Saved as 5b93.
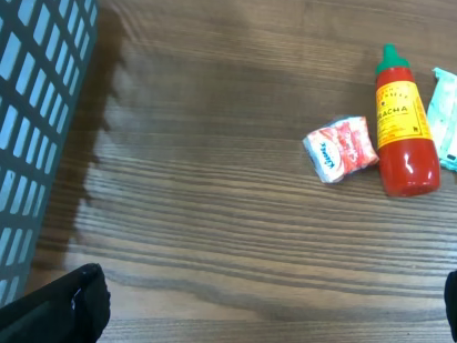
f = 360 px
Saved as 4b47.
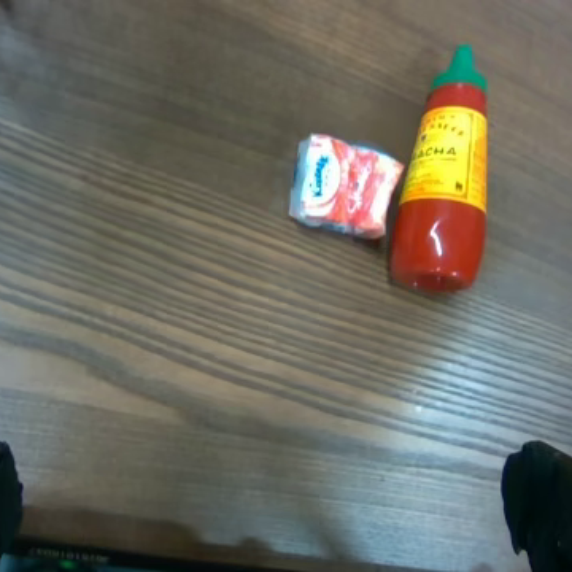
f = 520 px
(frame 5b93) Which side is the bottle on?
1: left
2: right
2
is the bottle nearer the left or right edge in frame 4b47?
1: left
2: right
2
